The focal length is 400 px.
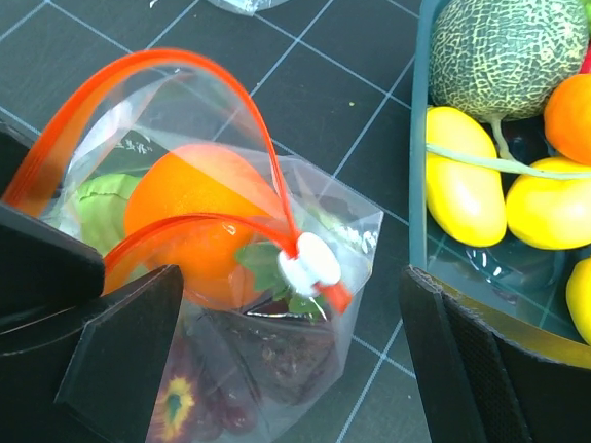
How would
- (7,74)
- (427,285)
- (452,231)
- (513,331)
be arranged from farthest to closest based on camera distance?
(7,74), (452,231), (427,285), (513,331)

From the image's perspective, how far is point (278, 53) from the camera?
1.272 feet

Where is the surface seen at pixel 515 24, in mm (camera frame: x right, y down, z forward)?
(155, -139, 285)

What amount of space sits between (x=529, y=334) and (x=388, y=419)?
24.1 cm

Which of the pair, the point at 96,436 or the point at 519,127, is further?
the point at 519,127

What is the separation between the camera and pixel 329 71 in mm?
389

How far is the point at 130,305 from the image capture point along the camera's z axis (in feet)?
0.343

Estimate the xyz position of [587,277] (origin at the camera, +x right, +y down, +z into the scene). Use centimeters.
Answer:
(22.5, 4.3, 30.6)

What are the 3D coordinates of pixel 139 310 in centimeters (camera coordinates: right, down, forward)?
(-4.3, 2.5, 11.1)

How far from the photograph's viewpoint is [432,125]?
0.318 metres

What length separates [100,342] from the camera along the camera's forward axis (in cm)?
8.9

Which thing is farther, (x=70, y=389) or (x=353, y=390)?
(x=353, y=390)

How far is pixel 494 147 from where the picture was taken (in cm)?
33.6

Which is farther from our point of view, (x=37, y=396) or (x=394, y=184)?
(x=394, y=184)

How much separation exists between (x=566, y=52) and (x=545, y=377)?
12.21 inches

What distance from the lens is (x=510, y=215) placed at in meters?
0.312

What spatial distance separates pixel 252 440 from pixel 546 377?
0.246 metres

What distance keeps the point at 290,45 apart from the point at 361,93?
8.3 cm

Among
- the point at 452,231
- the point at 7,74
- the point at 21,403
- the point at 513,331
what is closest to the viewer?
the point at 21,403

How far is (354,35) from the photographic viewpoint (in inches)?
16.02

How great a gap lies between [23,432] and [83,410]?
17 mm

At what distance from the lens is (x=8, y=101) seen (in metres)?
0.335

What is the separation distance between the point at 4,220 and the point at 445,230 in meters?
0.304
